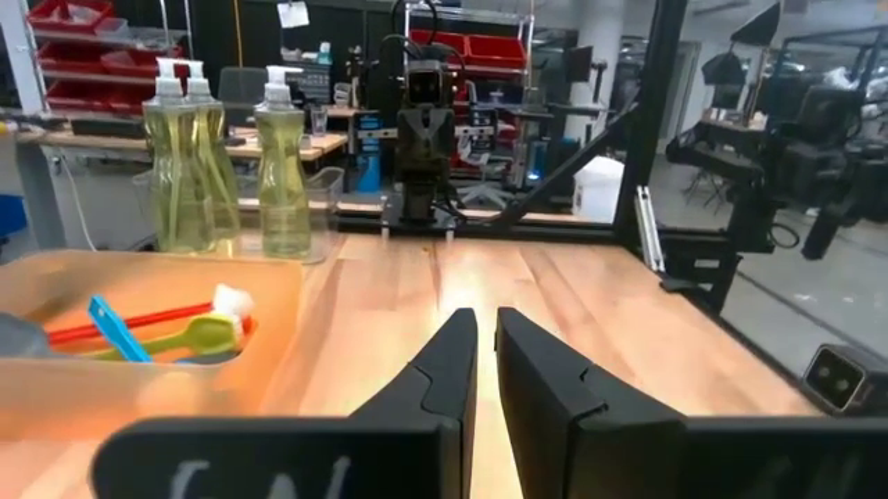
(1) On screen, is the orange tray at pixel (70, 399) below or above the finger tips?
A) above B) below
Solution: B) below
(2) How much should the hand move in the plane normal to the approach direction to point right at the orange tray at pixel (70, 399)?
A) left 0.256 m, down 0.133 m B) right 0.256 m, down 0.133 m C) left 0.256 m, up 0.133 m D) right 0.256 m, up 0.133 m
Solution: A) left 0.256 m, down 0.133 m
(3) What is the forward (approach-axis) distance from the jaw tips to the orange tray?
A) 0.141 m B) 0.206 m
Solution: A) 0.141 m
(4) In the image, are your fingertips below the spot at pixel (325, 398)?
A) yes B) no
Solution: B) no
